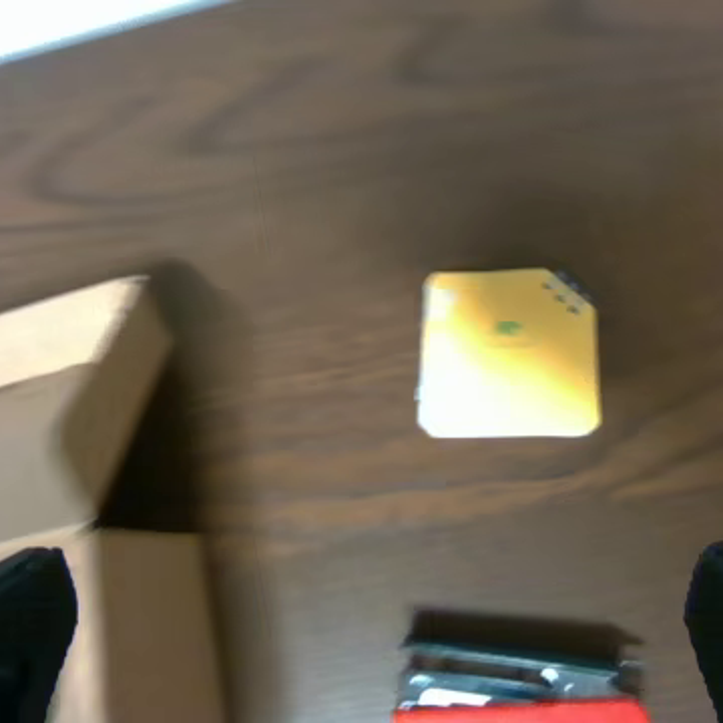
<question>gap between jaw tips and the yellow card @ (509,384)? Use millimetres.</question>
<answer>Something like 223 mm.</answer>
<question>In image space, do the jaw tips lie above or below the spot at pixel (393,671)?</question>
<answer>The jaw tips appear above the spot at pixel (393,671) in the photo.</answer>
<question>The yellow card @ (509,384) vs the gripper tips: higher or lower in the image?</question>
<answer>The yellow card @ (509,384) is higher in the image.</answer>
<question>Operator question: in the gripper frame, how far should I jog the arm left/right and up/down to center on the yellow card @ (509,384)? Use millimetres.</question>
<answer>The gripper should go 62 mm right and 68 mm down.</answer>
